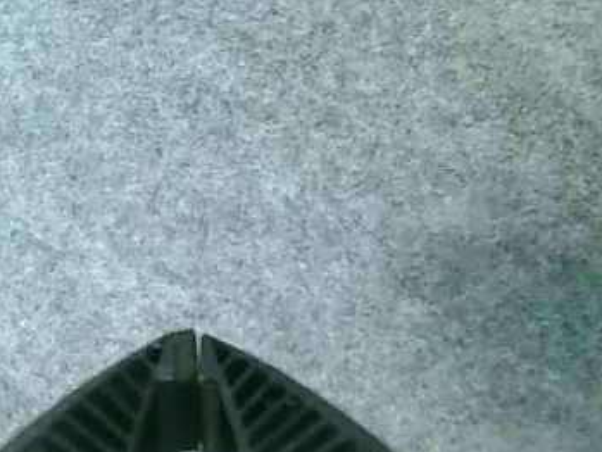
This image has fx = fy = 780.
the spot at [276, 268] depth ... 0.225 metres
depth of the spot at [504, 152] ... 0.219 metres
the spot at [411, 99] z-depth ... 0.222 metres
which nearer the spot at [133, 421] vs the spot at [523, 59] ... the spot at [133, 421]
